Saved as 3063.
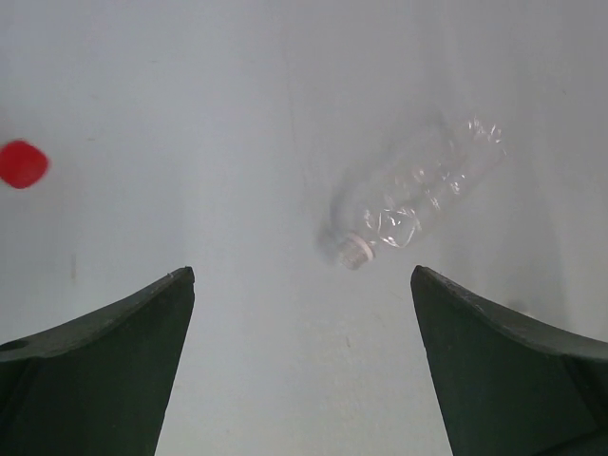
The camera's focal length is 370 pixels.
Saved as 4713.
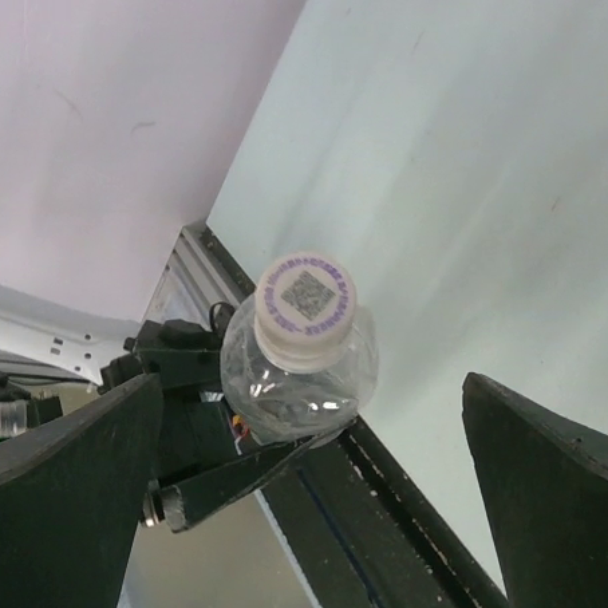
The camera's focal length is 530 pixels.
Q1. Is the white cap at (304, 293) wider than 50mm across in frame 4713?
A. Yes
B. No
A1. B.

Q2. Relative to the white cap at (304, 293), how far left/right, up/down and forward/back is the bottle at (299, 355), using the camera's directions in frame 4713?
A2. 2mm left, 18mm down, 8mm forward

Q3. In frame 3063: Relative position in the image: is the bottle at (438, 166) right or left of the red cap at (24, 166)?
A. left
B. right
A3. B.

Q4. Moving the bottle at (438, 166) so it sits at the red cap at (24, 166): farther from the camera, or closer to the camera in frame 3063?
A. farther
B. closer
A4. B.

